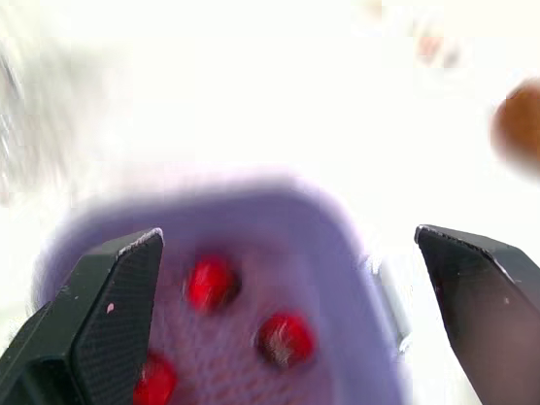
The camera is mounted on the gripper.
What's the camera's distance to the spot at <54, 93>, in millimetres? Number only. 250
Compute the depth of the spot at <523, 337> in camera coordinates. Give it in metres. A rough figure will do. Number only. 0.06
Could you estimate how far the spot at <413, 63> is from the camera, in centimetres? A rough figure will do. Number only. 38
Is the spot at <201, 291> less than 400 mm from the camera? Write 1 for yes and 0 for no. 1
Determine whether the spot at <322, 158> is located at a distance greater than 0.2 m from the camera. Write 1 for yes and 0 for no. 1
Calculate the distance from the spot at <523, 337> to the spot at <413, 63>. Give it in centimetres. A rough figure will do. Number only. 37
